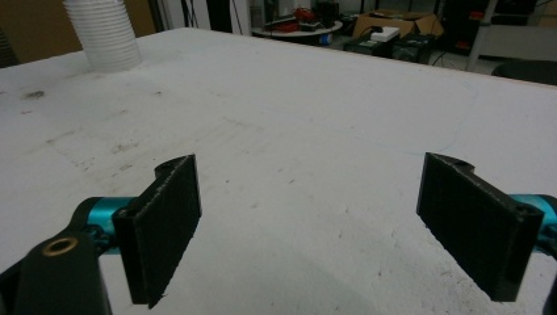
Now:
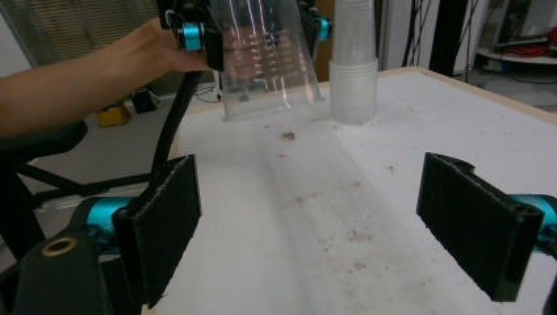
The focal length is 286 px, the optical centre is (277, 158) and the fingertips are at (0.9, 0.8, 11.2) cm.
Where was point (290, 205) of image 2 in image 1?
[38, 148]
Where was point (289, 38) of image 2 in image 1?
out of view
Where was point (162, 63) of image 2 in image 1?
out of view
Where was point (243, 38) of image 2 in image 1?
out of view
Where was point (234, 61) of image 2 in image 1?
out of view
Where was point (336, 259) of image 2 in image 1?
[99, 171]
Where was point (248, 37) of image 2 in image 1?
out of view
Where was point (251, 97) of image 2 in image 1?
out of view
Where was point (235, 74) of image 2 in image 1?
out of view
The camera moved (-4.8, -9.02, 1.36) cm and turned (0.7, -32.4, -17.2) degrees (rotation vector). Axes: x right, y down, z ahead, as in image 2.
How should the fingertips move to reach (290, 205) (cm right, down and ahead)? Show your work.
In image 1: (38, 148)
Lens distortion: small
Corrected for the turn = (38, 148) rotated by (-0.7, 32.4, 17.2) degrees = (247, 120)
Parallax in y = 120 - 205 = -85 px
Pixels from centre = 120 - 158 = -38 px
Depth = (focal length × move down - pixels from centre × move ahead) / parallax = (286 × (-9.02) - (-38) × 1.36) / (-85) = (-2579.72 - (-51.68)) / (-85) = -2528.04 / (-85) = 29.7 cm
Right of the camera = (x - centre x) × depth / focal length = (290 - 277) × 29.7 / 286 = 1.3 cm
Down from the camera = (y - centre y) × depth / focal length = (205 - 158) × 29.7 / 286 = 4.9 cm
From the fingertips = (right, down, depth) - fingertips = (1.3, 4.9, 29.7) - (0.9, 0.8, 11.2) = (0.4, 4.1, 18.5) cm
Between the fingers? no
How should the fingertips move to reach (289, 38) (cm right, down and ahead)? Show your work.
In image 1: out of view, so can't triangulate
Depth ≈ 17.1 cm
Right of the camera = (x - centre x) × depth / focal length = (289 - 277) × 17.1 / 286 = 0.7 cm
Down from the camera = (y - centre y) × depth / focal length = (38 - 158) × 17.1 / 286 = -7.2 cm
From the fingertips = (right, down, depth) - fingertips = (0.7, -7.2, 17.1) - (0.9, 0.8, 11.2) = (-0.2, -8.0, 5.9) cm
Between the fingers? no
